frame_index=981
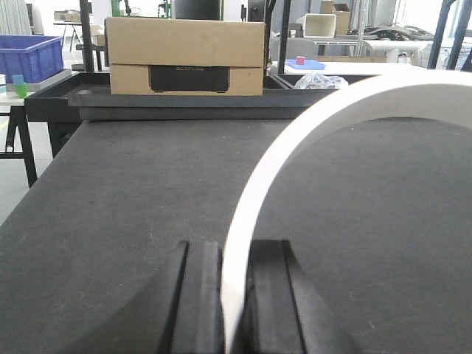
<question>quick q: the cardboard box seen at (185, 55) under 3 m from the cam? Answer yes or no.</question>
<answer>yes</answer>
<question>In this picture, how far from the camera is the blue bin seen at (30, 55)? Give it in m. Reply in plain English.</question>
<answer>From where the picture was taken, the blue bin seen at (30, 55) is about 1.550 m away.</answer>
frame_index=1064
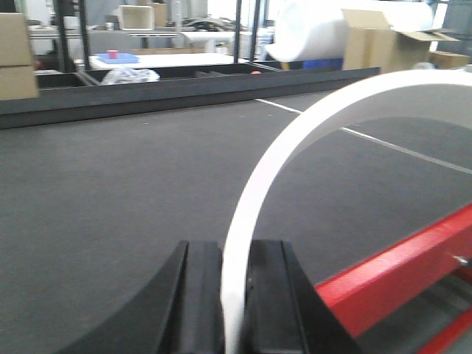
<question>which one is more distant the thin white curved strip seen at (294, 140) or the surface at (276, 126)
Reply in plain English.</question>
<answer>Given the thin white curved strip seen at (294, 140) and the surface at (276, 126), the farther one from the lens is the surface at (276, 126).</answer>
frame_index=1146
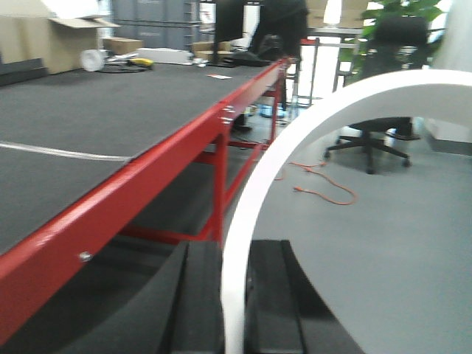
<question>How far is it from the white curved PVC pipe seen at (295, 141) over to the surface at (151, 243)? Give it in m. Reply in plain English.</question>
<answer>Between the white curved PVC pipe seen at (295, 141) and the surface at (151, 243), the distance is 1.803 m.</answer>
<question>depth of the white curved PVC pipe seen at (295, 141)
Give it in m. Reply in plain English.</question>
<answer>Relative to the camera, the white curved PVC pipe seen at (295, 141) sits at a depth of 0.117 m.</answer>
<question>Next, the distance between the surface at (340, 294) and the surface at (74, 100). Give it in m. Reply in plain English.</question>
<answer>A straight line from the surface at (340, 294) to the surface at (74, 100) would be 1.323 m long.</answer>
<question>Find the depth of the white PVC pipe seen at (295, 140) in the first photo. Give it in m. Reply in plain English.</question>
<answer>The z-distance from the camera to the white PVC pipe seen at (295, 140) in the first photo is 0.123 m.</answer>
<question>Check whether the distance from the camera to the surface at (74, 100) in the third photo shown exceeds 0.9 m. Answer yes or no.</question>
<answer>yes</answer>
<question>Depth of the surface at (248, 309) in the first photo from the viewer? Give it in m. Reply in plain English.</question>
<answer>The distance between the lens and the surface at (248, 309) in the first photo is 0.079 m.</answer>
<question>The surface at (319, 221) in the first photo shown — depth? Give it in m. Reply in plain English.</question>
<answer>The distance from the camera to the surface at (319, 221) in the first photo shown is 0.597 m.</answer>
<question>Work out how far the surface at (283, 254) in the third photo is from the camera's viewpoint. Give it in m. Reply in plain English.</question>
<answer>Seen from the camera, the surface at (283, 254) in the third photo lies at a depth of 0.100 m.</answer>
